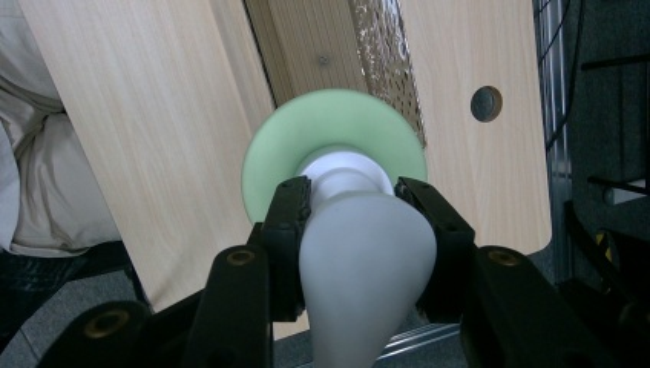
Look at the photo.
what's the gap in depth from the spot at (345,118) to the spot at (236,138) 25 cm, approximately.
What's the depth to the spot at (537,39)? That's 112 cm.
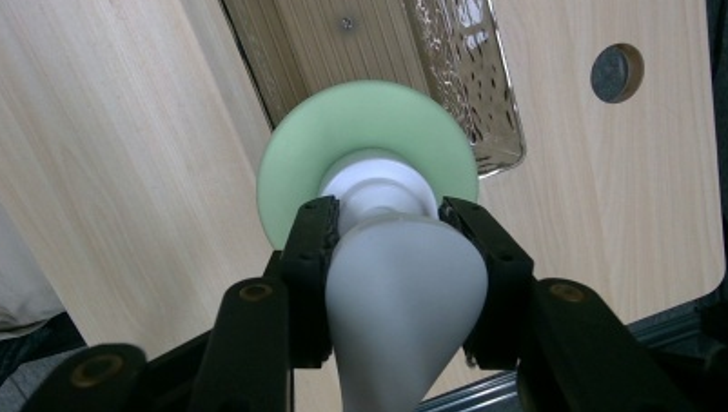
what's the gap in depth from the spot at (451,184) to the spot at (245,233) 15 cm, approximately.
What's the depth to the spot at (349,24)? That's 30 cm.
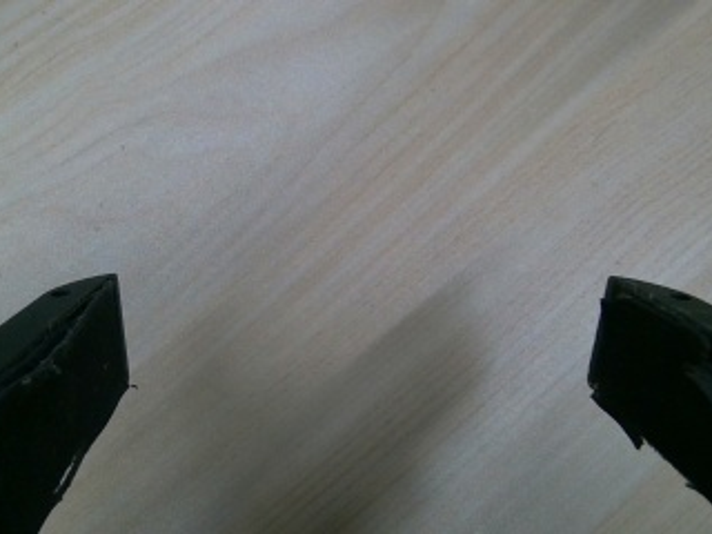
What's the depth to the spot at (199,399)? That's 11 cm.
